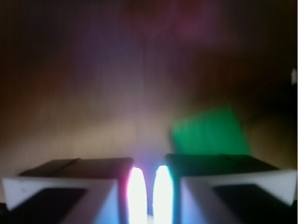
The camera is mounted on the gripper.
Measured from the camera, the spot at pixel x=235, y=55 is 9.3 cm away.
